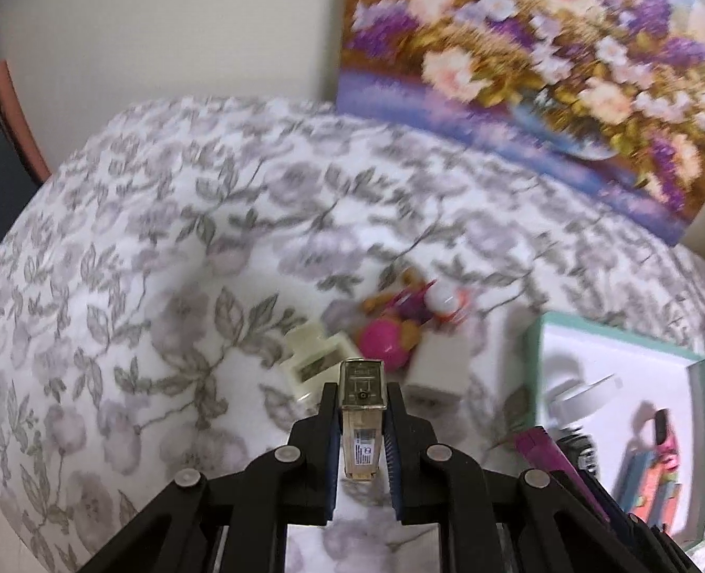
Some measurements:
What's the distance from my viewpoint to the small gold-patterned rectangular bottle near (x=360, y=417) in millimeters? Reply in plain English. About 104 millimeters from the camera.
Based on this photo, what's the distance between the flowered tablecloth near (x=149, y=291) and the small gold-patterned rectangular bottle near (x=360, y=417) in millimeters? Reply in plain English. They're about 251 millimeters apart.
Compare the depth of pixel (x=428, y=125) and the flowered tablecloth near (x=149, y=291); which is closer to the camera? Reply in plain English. The flowered tablecloth near (x=149, y=291) is nearer.
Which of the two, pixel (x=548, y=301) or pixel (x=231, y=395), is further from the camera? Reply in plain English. Pixel (x=548, y=301), by depth.
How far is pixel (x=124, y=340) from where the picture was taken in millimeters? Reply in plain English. About 234 millimeters from the camera.
